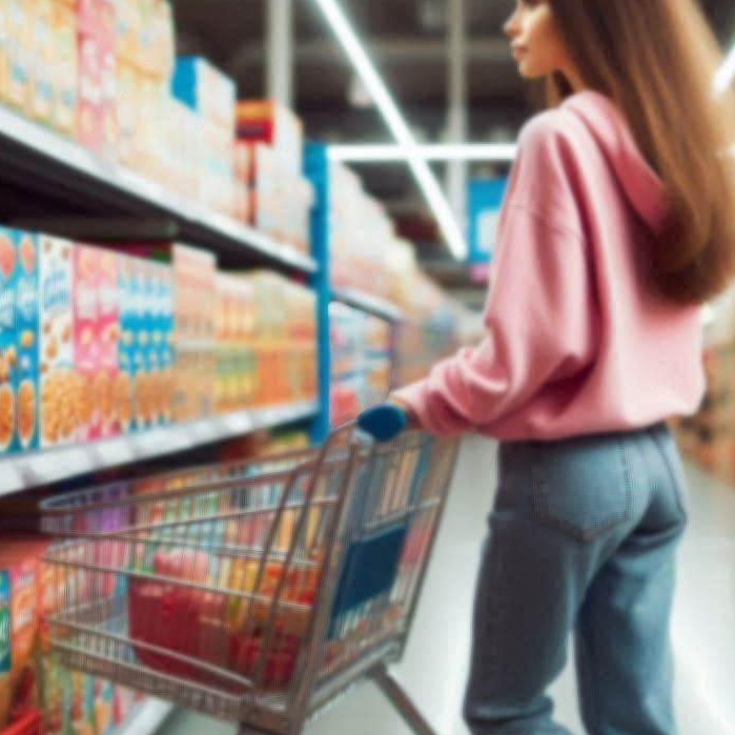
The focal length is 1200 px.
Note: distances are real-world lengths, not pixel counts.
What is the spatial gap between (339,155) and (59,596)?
8.79 metres

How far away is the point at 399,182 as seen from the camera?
2443 cm

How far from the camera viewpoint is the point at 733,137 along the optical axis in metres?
1.92

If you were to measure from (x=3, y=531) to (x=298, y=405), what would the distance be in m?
1.74

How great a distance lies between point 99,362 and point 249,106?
2.26 metres

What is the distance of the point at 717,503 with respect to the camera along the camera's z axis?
9.50m

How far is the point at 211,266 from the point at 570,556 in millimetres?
1814

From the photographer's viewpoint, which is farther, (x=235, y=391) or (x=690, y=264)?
(x=235, y=391)

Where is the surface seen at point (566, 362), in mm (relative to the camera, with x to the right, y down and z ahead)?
(293, -8, 1765)

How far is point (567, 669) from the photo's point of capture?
419cm

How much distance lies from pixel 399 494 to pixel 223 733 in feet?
5.12

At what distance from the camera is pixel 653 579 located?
75.0 inches

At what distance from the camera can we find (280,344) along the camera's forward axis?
408 cm

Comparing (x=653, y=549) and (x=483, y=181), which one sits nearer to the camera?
(x=653, y=549)

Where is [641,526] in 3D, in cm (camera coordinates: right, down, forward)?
(44, 25, 189)

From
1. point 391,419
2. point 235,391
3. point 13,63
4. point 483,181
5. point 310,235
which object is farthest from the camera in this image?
point 483,181

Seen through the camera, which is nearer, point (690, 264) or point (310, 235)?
point (690, 264)

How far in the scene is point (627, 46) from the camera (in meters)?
1.86

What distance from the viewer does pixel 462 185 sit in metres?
13.2

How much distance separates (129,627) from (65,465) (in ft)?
1.07

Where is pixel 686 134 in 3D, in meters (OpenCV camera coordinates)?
(0.49, -0.36, 1.84)

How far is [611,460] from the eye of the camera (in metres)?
1.78

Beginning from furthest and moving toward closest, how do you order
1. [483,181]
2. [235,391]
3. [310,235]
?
1. [483,181]
2. [310,235]
3. [235,391]
